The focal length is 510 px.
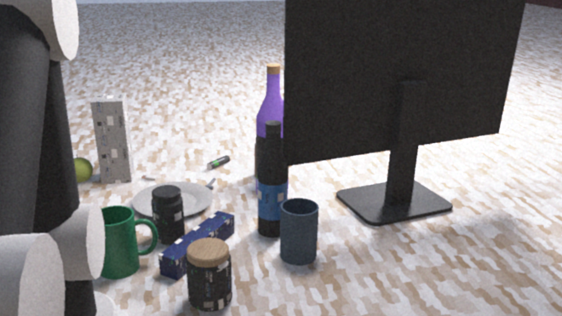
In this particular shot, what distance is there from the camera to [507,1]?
42.69 inches

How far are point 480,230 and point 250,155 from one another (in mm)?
627

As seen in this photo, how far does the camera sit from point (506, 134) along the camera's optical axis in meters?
1.61

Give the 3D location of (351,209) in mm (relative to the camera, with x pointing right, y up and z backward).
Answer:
(153, -112, -1122)

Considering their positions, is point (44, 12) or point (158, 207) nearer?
point (44, 12)

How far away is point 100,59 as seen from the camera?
2591 millimetres

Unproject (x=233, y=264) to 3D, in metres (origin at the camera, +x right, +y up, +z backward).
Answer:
(-0.087, -0.195, -0.926)

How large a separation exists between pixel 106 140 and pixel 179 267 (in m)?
0.46

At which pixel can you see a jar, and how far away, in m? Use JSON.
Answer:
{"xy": [209, 274], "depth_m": 0.769}

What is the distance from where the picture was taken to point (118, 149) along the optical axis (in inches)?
47.35

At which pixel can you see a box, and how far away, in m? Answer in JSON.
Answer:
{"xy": [112, 137], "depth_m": 1.189}

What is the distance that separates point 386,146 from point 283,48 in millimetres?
1916

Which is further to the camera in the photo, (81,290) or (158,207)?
(158,207)

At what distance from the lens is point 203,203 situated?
1.12m

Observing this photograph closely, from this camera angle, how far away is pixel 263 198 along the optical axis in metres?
0.99

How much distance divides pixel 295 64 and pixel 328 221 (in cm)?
34.3

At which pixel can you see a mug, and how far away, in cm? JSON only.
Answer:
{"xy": [123, 242], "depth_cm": 85.5}

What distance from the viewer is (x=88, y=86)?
82.21 inches

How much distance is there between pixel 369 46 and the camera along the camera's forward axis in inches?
39.08
